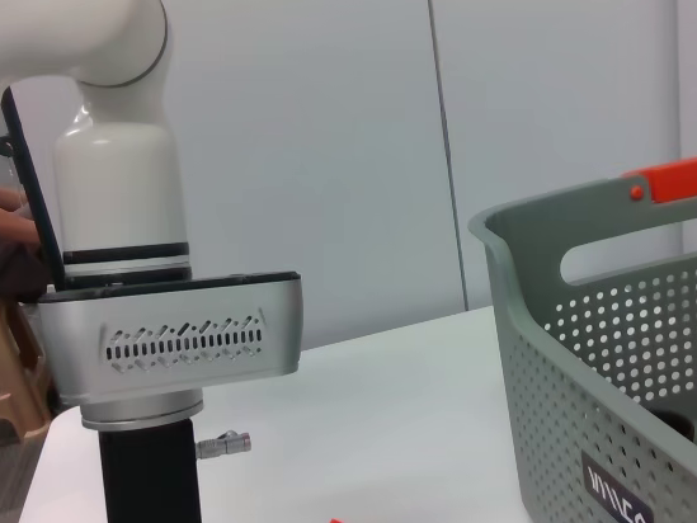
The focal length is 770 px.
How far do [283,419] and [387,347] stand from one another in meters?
0.145

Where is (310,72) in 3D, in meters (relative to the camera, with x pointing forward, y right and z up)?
(0.724, -0.035, 0.176)

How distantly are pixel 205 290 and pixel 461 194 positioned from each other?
47.8cm

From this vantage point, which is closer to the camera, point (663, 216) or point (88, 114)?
point (88, 114)

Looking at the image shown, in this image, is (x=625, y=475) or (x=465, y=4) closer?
(x=625, y=475)

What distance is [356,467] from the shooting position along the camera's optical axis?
0.569 metres

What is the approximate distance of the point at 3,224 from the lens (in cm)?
216.6

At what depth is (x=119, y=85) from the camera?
370 millimetres

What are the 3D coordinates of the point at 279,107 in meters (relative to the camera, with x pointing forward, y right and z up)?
(0.731, -0.065, 0.146)

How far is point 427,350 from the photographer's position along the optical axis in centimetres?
73.1

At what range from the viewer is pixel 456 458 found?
557 millimetres

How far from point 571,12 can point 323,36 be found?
238mm

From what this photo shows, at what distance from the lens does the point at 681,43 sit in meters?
0.739

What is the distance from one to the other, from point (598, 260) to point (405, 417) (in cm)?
33.1

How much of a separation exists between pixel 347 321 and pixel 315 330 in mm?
35

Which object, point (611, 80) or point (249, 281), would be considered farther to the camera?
point (611, 80)

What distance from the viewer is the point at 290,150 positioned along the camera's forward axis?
746mm

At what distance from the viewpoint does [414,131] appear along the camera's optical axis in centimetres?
75.4

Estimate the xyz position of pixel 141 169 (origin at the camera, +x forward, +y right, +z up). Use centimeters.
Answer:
(36.1, -9.6, 4.3)

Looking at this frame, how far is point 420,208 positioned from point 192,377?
0.471 meters

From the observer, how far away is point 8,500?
1.990m

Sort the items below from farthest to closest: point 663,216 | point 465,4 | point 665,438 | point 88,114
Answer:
point 465,4 → point 663,216 → point 88,114 → point 665,438

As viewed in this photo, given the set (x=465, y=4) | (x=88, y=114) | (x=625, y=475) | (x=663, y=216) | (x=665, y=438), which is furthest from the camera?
(x=465, y=4)
